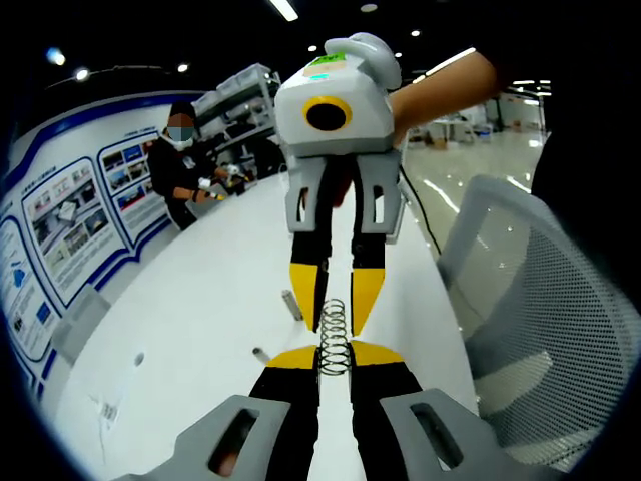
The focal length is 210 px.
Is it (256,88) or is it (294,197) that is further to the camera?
(256,88)

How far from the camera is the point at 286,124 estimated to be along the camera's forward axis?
0.373ft

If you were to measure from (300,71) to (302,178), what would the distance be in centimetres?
7.9

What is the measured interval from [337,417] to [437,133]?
559.5 centimetres

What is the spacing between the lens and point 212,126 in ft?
8.143

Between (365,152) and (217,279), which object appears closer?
(365,152)

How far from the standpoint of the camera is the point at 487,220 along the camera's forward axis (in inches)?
9.26

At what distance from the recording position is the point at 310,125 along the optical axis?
0.110 metres

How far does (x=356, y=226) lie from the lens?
0.458 ft

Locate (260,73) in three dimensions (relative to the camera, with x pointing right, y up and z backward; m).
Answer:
(-0.688, 1.803, -1.604)

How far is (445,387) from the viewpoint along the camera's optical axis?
16.4 cm

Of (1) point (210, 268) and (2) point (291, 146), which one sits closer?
(2) point (291, 146)

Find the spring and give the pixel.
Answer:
(333,342)

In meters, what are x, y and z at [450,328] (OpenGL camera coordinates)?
(0.158, -0.105, -0.224)

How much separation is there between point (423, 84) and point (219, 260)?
2.063 ft

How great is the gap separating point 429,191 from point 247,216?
7.499 ft

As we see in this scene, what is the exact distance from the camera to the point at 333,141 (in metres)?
0.127

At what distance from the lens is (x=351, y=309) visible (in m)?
0.135
